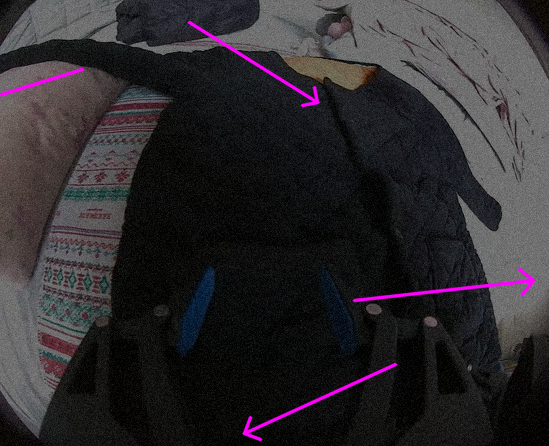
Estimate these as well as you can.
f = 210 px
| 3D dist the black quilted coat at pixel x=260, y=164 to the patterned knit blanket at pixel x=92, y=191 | 18 cm |
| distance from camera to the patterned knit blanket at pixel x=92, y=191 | 17 cm |
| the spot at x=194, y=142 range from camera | 18 cm |
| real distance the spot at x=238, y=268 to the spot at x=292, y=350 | 7 cm |
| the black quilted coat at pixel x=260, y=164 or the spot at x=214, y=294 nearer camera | the spot at x=214, y=294 |
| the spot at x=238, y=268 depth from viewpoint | 15 cm |
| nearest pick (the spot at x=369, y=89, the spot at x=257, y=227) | the spot at x=257, y=227 |
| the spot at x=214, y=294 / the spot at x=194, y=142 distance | 14 cm |
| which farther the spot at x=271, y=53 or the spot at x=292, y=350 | the spot at x=271, y=53 |
